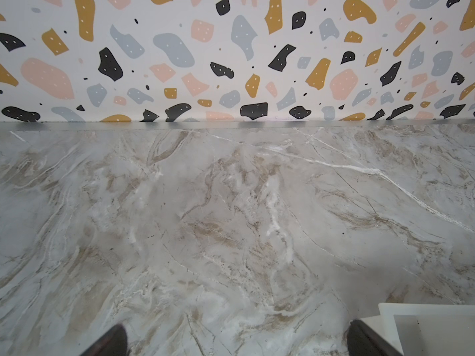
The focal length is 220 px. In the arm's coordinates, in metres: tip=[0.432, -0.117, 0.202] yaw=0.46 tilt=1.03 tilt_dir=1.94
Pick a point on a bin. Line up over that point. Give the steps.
Bin: pixel (439, 331)
Going straight down, the gripper lands at: (213, 342)
Error right in the image ≈ 0.271 m
Error up in the image ≈ 0.009 m
Image right, in the arm's axes = (cos(yaw), sin(yaw)) = (cos(0.46), sin(0.46)) = (0.896, 0.444)
Image up, in the arm's axes = (-sin(yaw), cos(yaw)) = (-0.444, 0.896)
Move = error right × image right + error up × image up = 0.271 × (0.896, 0.444) + 0.009 × (-0.444, 0.896) = (0.239, 0.128) m
New position = tip + move = (0.432, -0.117) + (0.239, 0.128) = (0.671, 0.011) m
Length of the move = √(0.239² + 0.128²) = 0.271 m
Lined up already (within 0.02 m)? 0.271 ≥ 0.02, so no
